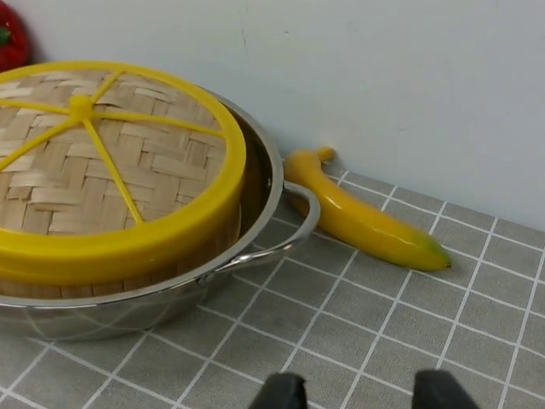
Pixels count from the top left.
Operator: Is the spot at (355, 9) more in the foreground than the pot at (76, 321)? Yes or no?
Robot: No
